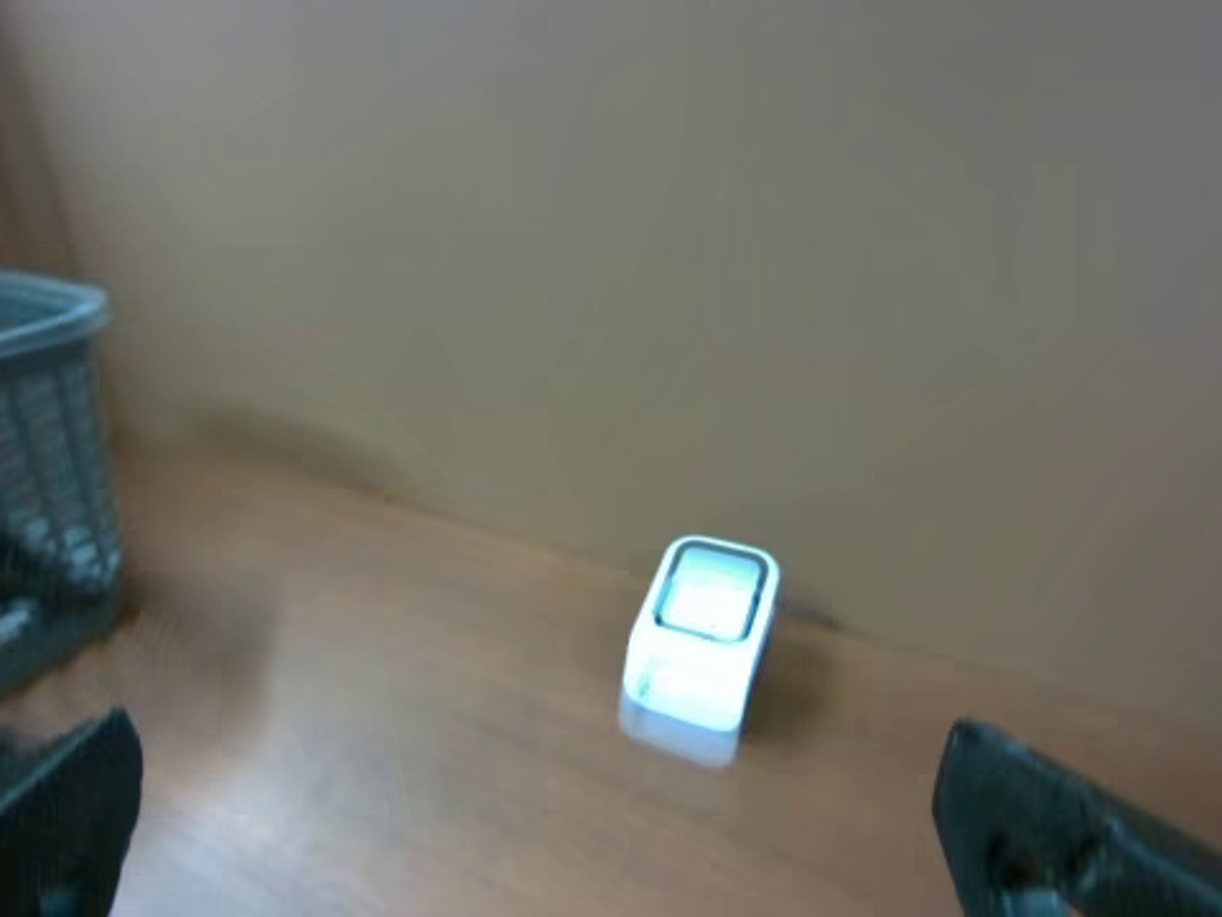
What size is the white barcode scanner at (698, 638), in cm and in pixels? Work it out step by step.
Actual size: about 15.9 cm
Endpoints: (667, 750), (725, 544)
Apparent size = sqrt((725 - 667)^2 + (750 - 544)^2) = 214 px
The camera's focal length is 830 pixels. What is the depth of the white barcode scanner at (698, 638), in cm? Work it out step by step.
Depth = focal length * actual size / apparent size = 830 * 15.9 / 214 = 61.7 cm
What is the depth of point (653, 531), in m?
0.738
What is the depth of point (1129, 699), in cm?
58.8
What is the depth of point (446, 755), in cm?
58.5
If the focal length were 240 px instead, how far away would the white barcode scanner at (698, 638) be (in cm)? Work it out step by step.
Depth = focal length * actual size / apparent size = 240 * 15.9 / 214 = 17.8 cm
